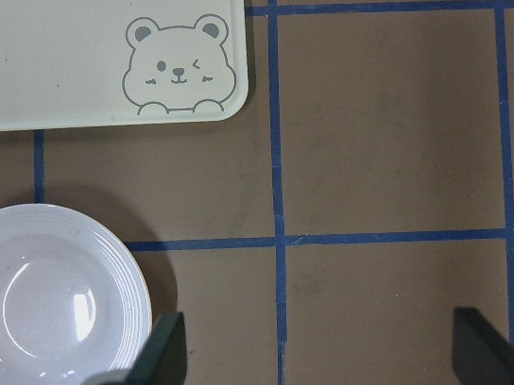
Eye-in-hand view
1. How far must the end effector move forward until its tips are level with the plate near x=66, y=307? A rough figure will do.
27 cm or so.
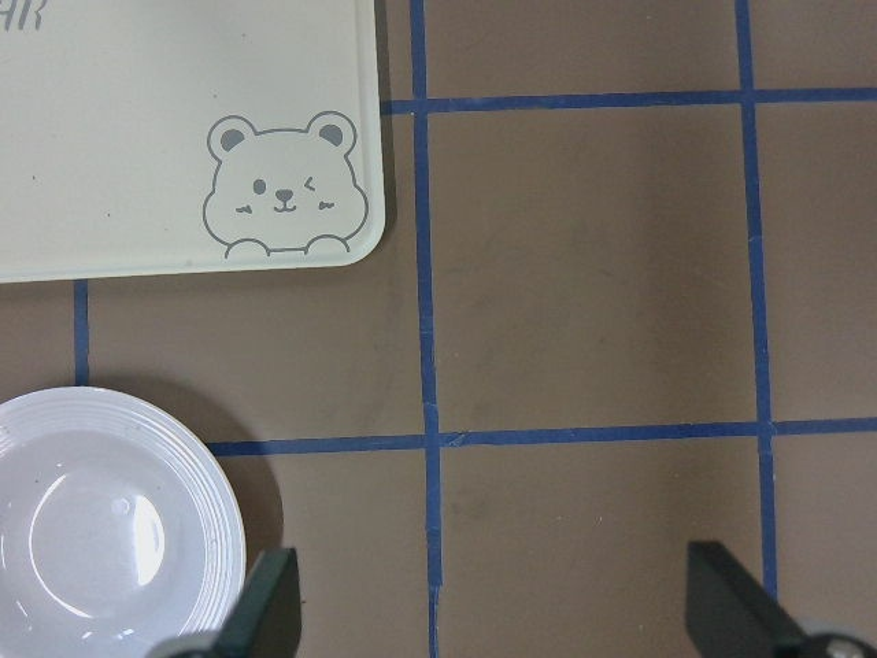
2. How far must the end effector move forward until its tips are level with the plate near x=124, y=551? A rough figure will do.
27 cm or so.
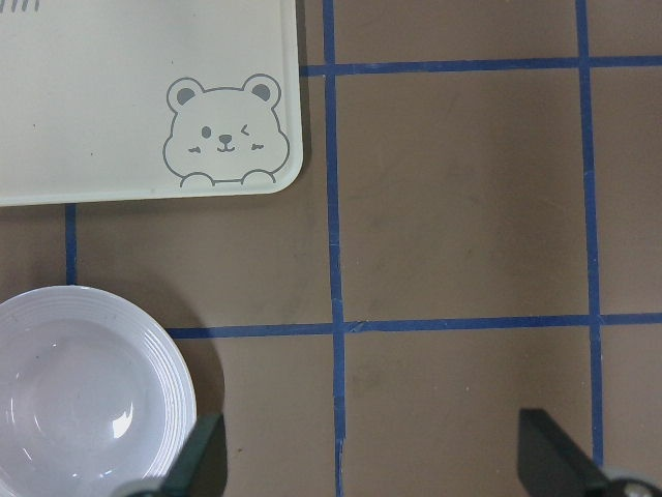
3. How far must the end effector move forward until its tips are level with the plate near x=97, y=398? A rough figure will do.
27 cm or so.
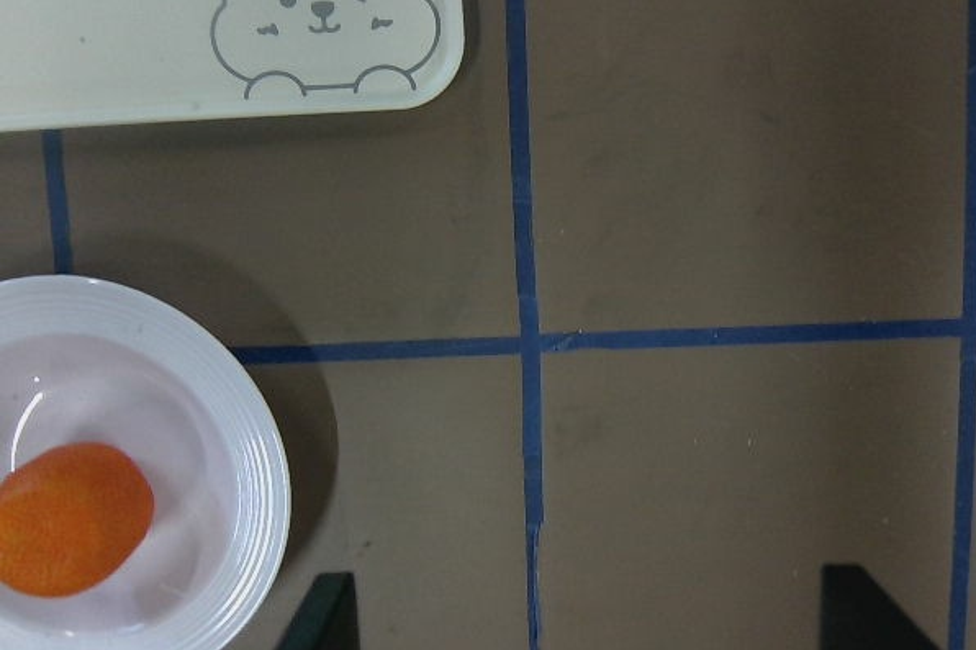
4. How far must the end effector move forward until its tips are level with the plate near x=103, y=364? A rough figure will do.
24 cm or so.
